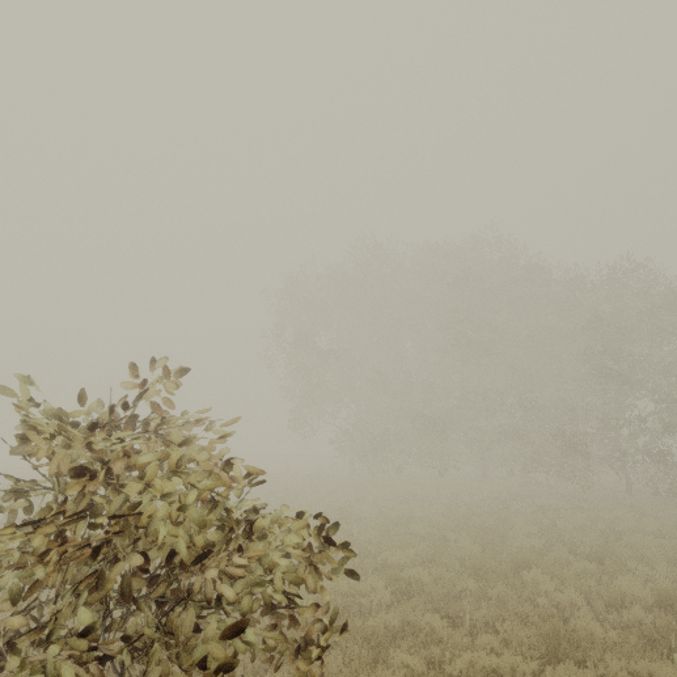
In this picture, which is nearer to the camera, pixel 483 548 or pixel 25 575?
pixel 25 575

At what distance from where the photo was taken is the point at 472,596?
26.4 ft

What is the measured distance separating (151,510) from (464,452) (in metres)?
22.8

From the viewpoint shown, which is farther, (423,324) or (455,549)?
(423,324)

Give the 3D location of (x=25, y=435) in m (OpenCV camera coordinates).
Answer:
(-2.02, 0.64, 2.82)

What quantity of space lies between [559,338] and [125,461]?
78.7 feet

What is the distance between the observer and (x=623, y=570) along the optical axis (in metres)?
8.76

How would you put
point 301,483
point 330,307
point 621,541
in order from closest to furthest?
point 621,541 → point 301,483 → point 330,307

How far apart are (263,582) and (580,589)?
25.7 ft

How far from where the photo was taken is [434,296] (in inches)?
1129

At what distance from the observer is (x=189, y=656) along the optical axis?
2.38 meters

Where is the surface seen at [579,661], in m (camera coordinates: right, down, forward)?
(3.49, 4.67, 5.51)

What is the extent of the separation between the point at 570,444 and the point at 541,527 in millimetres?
7269

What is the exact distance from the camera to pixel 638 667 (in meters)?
4.90

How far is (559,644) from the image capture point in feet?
18.7

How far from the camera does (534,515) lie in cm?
1507

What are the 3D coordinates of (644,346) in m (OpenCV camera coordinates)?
(13.82, 0.39, 17.99)

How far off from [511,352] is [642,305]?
6.49 metres

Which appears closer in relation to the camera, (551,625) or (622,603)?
(551,625)

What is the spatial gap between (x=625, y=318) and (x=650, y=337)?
1471mm

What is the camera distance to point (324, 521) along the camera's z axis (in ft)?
12.0

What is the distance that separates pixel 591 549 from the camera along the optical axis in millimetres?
10152

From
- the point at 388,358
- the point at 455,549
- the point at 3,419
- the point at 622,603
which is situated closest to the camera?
the point at 622,603
